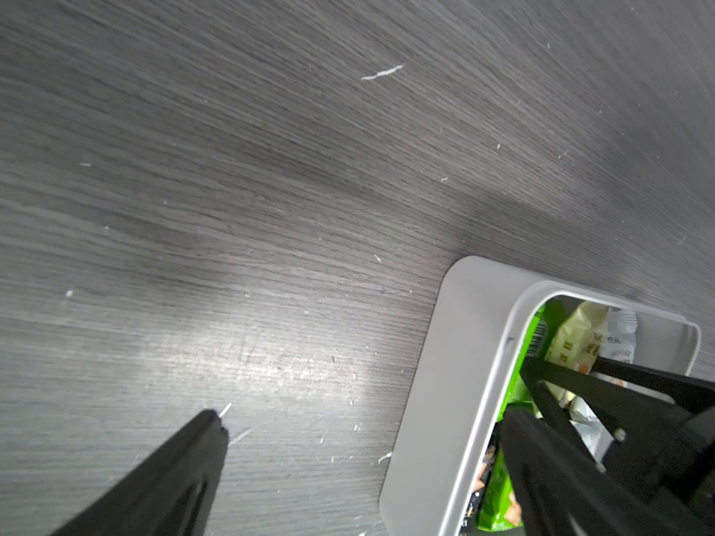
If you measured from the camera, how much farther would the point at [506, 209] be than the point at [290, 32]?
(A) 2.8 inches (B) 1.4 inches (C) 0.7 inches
(A) 2.8 inches
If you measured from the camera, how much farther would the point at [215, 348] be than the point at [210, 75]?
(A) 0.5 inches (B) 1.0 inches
(B) 1.0 inches
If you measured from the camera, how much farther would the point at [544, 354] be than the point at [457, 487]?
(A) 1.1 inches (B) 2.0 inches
(B) 2.0 inches
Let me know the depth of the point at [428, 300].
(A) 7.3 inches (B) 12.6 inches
(A) 7.3 inches
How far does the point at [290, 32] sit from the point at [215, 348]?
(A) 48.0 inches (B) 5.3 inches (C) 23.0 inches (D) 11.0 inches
(B) 5.3 inches
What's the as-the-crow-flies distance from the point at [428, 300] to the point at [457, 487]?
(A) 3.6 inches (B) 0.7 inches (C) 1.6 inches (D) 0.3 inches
(A) 3.6 inches
